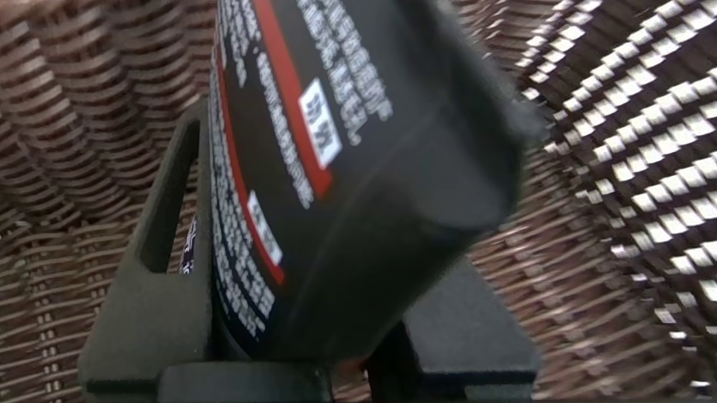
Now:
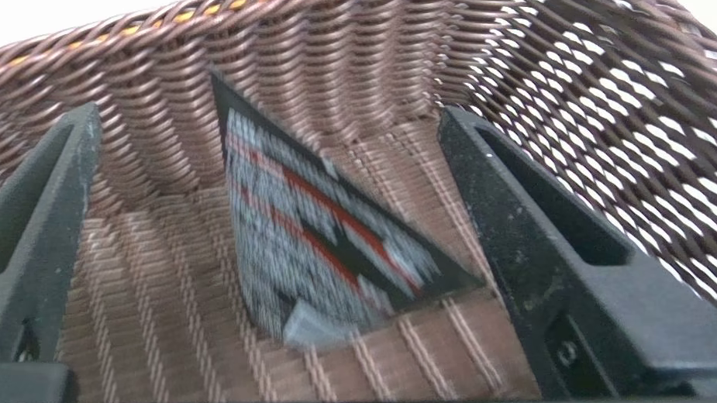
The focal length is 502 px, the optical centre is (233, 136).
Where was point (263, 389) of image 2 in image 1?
out of view
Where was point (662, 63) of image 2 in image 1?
out of view
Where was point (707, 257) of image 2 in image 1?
out of view
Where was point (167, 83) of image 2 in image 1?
[132, 56]
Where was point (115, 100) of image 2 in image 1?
[58, 80]
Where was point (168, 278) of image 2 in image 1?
hidden
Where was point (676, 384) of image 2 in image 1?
on the gripper
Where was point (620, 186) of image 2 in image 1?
out of view
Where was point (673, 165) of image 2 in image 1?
out of view
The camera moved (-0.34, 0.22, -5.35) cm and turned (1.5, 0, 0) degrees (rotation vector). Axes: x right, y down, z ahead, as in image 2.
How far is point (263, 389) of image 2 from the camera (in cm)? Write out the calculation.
Same point in image 1: out of view, so can't triangulate
Estimated depth ≈ 20.6 cm
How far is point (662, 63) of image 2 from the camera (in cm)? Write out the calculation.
Same point in image 1: out of view, so can't triangulate
Estimated depth ≈ 17.1 cm
